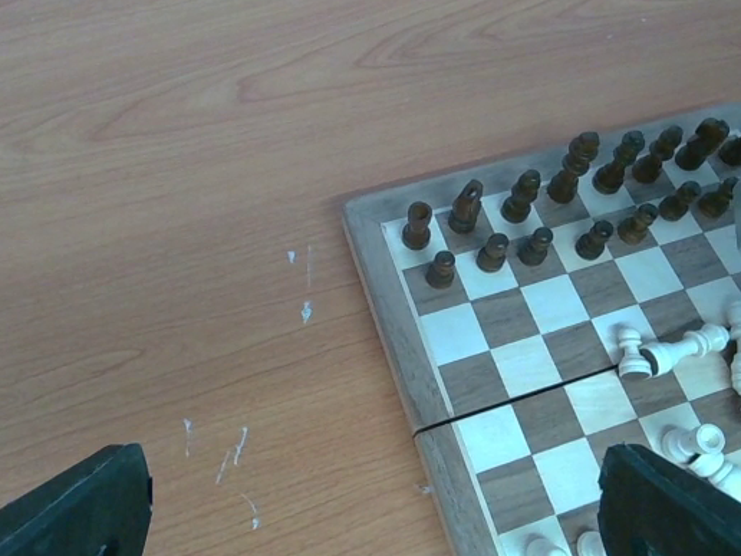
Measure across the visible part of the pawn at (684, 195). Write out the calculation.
Physical span: about 2.6 cm
Opposite edges: (664, 217), (696, 184)
Apparent span = sqrt((696 - 664)^2 + (217 - 184)^2) = 46 px
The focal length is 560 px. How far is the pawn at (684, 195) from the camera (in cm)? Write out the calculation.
Distance = focal length * physical span / apparent span = 560 * 2.6 / 46 = 31.7 cm
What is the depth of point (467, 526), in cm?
27.1
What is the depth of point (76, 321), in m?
0.337
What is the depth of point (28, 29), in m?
0.432
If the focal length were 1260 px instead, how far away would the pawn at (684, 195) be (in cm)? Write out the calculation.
Distance = focal length * physical span / apparent span = 1260 * 2.6 / 46 = 71.2 cm
